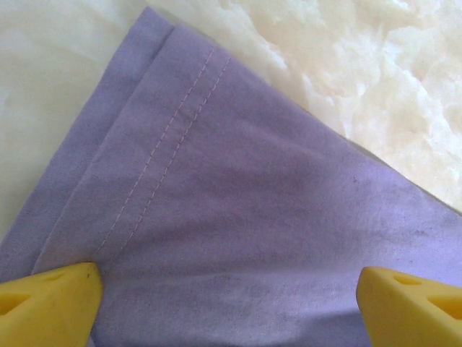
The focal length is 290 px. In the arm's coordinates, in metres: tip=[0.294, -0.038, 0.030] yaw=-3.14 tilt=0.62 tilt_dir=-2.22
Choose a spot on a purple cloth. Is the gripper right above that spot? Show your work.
Purple cloth: pixel (229, 220)
Spot straight below the gripper: (209, 264)
Offset right in the image ≈ 0.008 m
Offset up in the image ≈ 0.017 m
Image right, in the arm's axes = (cos(yaw), sin(yaw)) = (cos(-3.14), sin(-3.14)) = (-1.000, -0.002)
Image up, in the arm's axes = (-sin(yaw), cos(yaw)) = (0.002, -1.000)
Move = offset right × image right + offset up × image up = 0.008 × (-1.000, -0.002) + 0.017 × (0.002, -1.000) = (-0.008, -0.017) m
Goal = tip + move = (0.294, -0.038) + (-0.008, -0.017) = (0.286, -0.055) m
Distance to move = √((-0.008)² + (-0.017)²) = 0.019 m
Lined up (within 0.02 m)? 0.019 < 0.02, so yes
